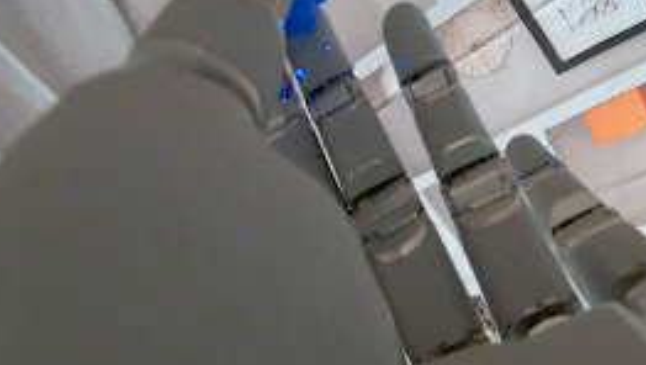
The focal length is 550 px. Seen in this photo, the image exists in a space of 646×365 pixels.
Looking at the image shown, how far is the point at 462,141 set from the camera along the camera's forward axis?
0.440 ft

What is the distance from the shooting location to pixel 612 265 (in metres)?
0.107

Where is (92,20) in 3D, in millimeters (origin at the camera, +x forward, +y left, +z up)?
(678, 261, 169)

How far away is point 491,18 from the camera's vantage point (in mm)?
496

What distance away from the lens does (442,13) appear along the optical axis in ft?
1.681

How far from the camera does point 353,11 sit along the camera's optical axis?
0.547 meters

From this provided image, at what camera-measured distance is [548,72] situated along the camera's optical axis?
0.500m

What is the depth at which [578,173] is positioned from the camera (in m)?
0.542

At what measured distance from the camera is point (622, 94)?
48.4 centimetres

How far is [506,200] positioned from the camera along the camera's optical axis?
0.121m

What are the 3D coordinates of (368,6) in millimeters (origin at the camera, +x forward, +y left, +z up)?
(537, -47, 155)
